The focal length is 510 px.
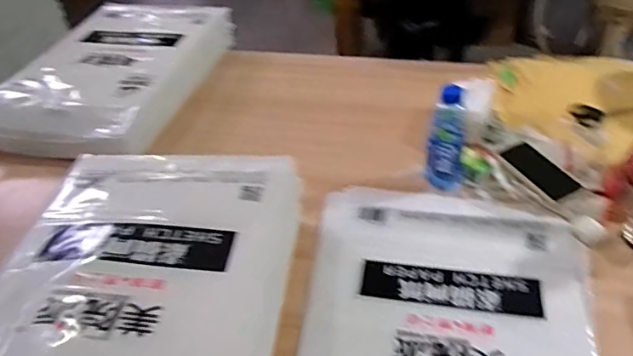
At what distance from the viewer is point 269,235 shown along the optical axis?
2.411ft

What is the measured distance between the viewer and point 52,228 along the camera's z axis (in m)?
0.771

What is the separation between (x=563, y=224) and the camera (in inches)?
34.21

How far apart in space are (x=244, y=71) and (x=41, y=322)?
80.3cm

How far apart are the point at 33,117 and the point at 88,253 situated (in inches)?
19.29

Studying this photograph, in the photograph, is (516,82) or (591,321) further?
(516,82)

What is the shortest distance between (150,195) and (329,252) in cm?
30.6

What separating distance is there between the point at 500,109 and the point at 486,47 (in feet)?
2.823

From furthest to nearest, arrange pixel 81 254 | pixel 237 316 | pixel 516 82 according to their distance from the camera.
pixel 516 82
pixel 81 254
pixel 237 316

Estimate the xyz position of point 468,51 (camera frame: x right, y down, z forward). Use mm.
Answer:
(573, -477, 1903)

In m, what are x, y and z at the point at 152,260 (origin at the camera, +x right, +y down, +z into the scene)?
(-0.224, 0.112, 0.712)

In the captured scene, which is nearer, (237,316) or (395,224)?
(237,316)

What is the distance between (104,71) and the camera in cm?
118.4

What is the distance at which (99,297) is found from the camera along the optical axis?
658 mm

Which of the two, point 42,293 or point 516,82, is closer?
point 42,293

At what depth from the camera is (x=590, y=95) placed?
109.9cm

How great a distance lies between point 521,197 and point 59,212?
0.777 meters

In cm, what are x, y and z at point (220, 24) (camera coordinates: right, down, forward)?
(-25.5, -41.2, 135.9)

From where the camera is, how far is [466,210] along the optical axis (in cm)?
90.9

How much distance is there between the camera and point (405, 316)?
77.4 centimetres

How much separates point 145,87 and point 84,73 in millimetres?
159

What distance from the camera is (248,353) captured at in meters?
0.636

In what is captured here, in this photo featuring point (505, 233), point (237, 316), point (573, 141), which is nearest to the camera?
point (237, 316)
